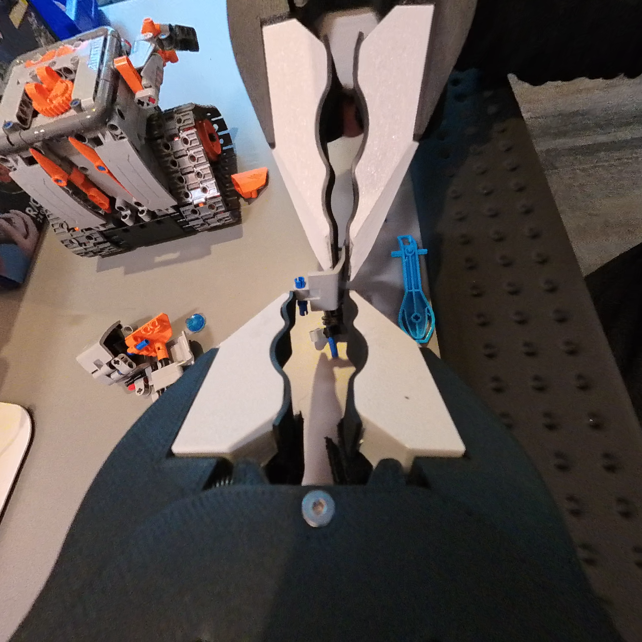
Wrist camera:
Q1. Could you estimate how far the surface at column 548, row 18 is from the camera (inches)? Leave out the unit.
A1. 7.4

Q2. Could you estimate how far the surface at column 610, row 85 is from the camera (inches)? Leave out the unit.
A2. 47.5

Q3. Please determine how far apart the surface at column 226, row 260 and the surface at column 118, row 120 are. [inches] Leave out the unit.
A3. 4.6

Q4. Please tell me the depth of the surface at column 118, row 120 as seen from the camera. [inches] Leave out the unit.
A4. 6.8

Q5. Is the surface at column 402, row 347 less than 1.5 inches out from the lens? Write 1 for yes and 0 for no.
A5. 0

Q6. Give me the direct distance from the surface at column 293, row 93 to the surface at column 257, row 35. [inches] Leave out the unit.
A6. 0.9

